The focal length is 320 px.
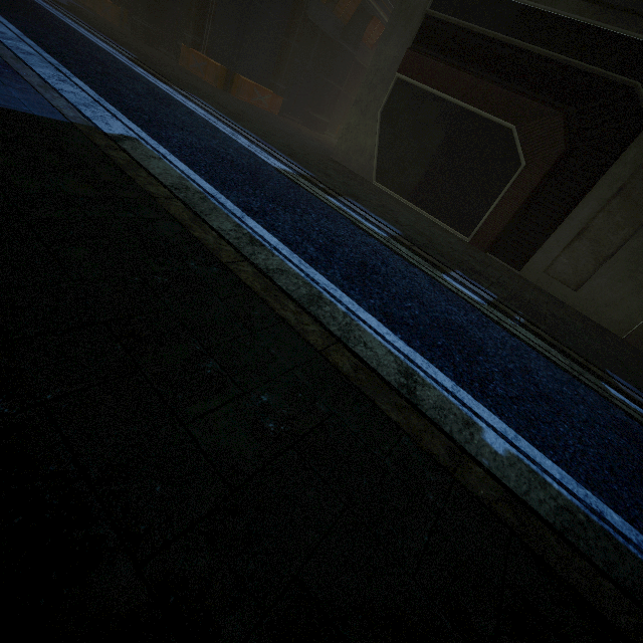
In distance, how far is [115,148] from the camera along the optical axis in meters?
4.00

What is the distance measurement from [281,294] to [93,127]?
12.3ft

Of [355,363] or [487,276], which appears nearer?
[355,363]

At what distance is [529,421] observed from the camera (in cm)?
315

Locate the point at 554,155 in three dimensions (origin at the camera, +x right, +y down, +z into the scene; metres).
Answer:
(6.40, -4.57, 8.84)

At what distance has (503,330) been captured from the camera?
16.6ft

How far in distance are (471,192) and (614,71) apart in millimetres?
3932

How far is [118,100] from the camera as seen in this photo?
19.3ft

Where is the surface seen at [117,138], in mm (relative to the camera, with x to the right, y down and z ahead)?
(-2822, -2531, 4438)

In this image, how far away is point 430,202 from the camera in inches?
433

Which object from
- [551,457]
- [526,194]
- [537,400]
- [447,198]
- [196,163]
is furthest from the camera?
[447,198]

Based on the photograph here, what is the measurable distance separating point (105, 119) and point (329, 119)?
17.6 m

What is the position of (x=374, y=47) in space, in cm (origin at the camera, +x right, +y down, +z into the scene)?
(306, -1586, 1862)

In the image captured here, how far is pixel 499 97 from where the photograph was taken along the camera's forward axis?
9250 mm

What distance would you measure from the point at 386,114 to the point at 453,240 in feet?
17.6

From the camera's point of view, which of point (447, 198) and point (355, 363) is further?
point (447, 198)

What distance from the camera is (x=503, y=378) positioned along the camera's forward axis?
367 centimetres

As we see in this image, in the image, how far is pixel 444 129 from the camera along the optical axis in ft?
33.7

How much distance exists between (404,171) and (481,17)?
4.33 meters

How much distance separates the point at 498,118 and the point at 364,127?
4.44m

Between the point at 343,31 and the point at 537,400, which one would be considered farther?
the point at 343,31

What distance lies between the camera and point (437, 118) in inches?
406

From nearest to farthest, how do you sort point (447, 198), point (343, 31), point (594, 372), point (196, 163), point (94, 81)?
point (196, 163)
point (594, 372)
point (94, 81)
point (447, 198)
point (343, 31)
